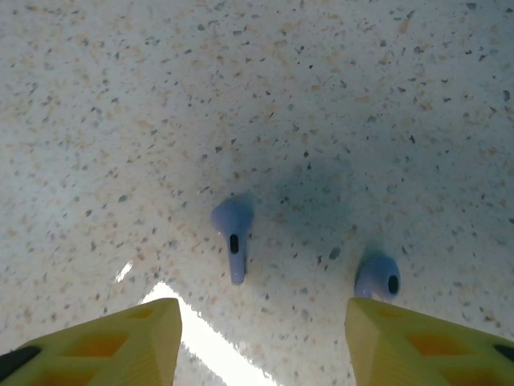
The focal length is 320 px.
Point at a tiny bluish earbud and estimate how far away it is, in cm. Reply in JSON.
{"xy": [377, 277], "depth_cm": 11.3}
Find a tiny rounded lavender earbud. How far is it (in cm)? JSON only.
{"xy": [230, 217], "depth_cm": 12.3}
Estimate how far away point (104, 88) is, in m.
0.141
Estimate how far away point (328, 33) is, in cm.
12.5
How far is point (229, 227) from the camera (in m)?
0.121
